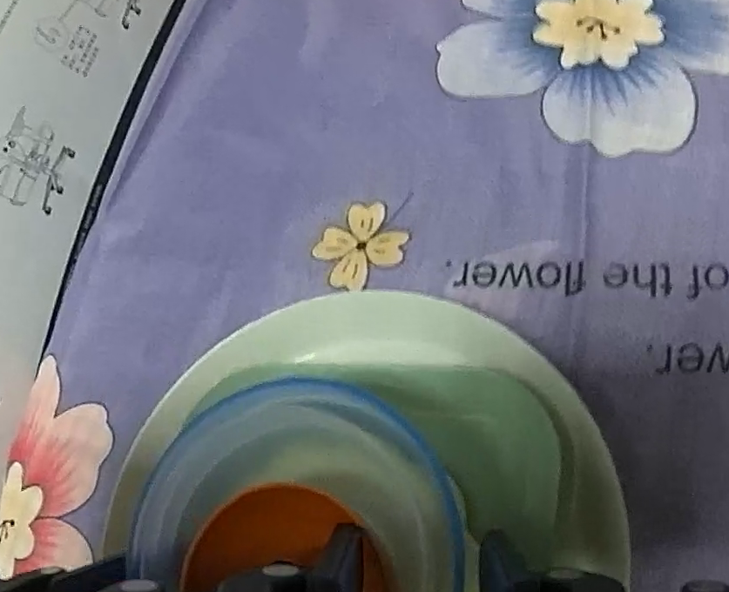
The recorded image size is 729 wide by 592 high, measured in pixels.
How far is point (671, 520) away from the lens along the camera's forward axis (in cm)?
17.2

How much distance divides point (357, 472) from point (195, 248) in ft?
0.61

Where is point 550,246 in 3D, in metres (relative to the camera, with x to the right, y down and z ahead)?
(0.068, -0.019, 0.233)

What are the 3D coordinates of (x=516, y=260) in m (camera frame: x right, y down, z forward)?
(0.056, -0.014, 0.236)

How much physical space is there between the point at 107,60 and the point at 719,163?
0.35 meters

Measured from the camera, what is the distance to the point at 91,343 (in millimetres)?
306

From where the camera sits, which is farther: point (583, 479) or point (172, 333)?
point (172, 333)

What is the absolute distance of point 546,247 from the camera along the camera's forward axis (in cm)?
23.4

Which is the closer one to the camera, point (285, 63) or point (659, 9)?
point (659, 9)

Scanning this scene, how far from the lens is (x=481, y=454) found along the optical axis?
19.3 cm

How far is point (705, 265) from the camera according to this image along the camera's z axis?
0.21m

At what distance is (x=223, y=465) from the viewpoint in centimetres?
16.3

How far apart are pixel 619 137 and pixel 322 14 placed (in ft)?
0.65

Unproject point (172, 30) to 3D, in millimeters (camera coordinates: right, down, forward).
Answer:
(-134, -187, 412)

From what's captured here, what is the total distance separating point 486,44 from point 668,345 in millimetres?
178

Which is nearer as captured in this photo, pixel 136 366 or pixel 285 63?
pixel 136 366

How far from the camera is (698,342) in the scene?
0.637ft

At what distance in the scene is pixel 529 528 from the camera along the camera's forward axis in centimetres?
17.4

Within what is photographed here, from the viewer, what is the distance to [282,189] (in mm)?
298

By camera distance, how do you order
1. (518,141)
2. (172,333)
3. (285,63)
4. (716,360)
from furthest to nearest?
(285,63), (172,333), (518,141), (716,360)

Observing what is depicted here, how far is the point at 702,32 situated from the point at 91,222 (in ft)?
1.16

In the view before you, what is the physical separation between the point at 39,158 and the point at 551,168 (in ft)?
0.94

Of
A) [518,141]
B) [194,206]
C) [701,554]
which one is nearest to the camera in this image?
[701,554]
